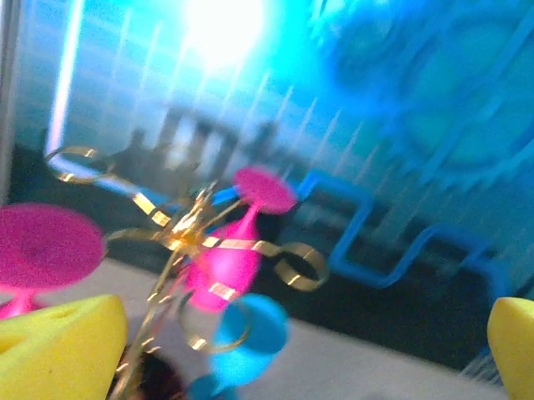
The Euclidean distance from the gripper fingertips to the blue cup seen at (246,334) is 0.358 m.
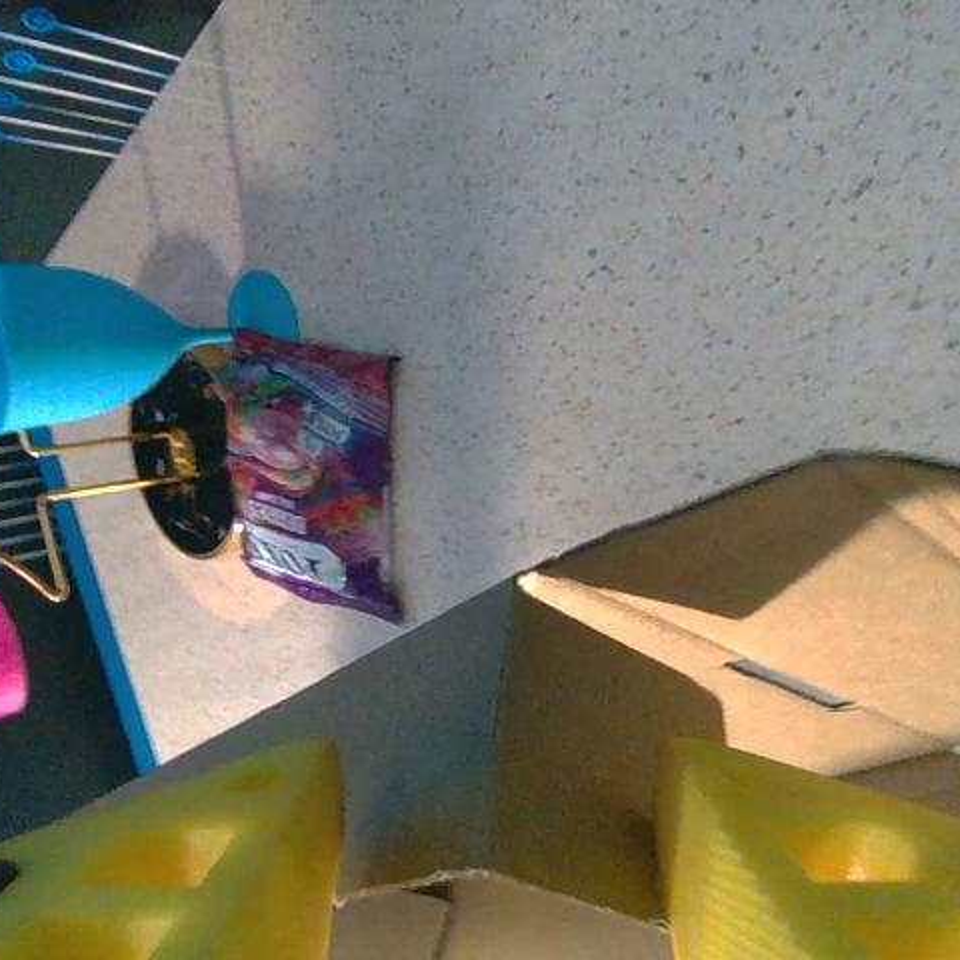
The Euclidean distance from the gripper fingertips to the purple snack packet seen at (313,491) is 0.355 m.
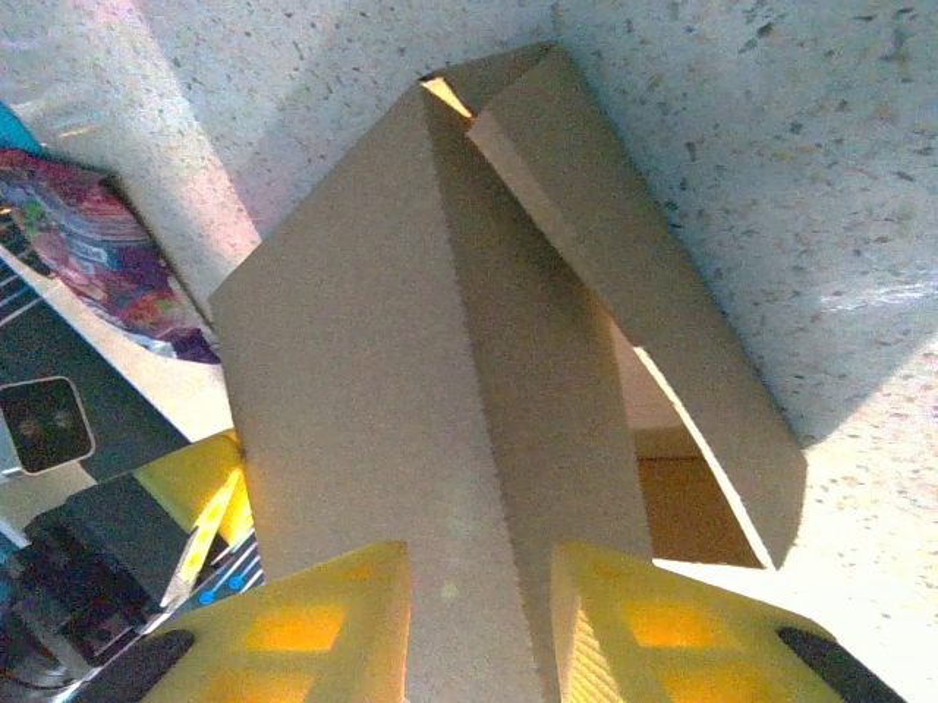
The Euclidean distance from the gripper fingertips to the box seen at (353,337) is 0.078 m.
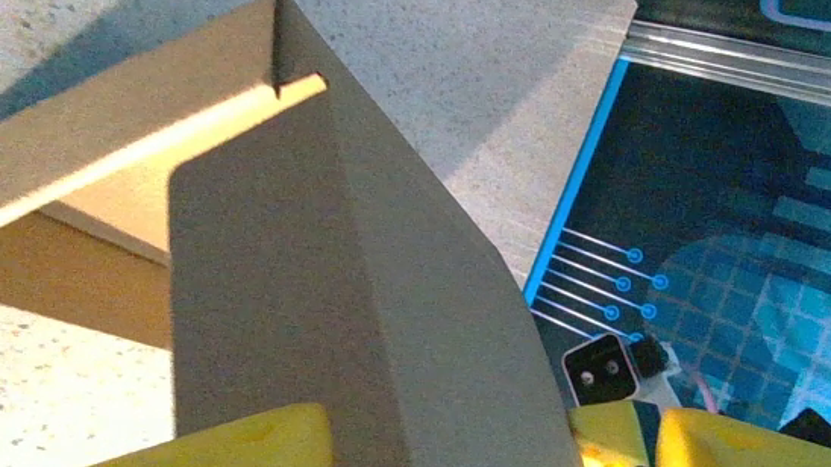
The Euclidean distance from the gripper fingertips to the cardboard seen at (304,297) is 0.059 m.
